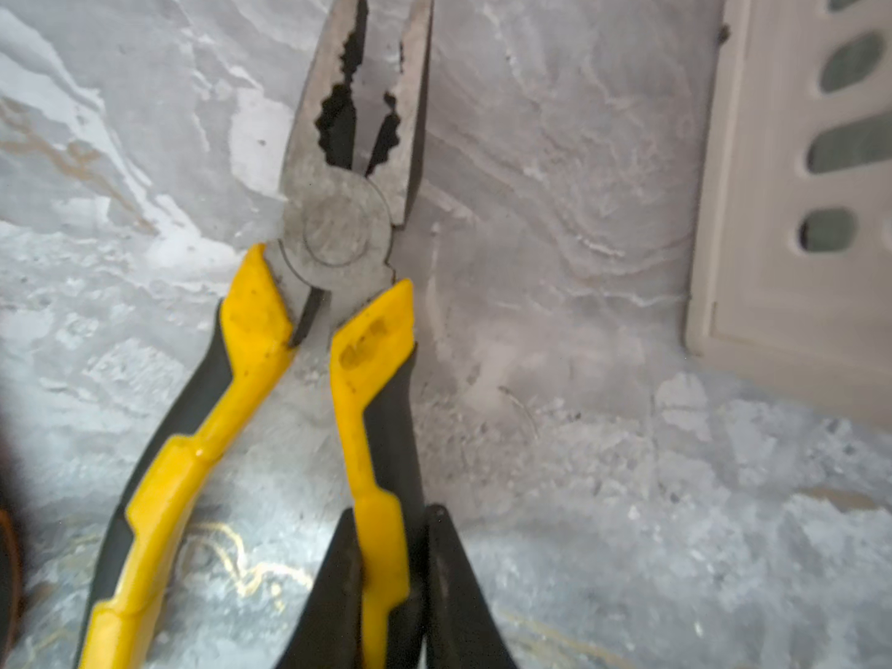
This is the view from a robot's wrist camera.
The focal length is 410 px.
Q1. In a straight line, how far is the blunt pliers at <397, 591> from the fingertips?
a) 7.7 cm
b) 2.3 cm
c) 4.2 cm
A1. b)

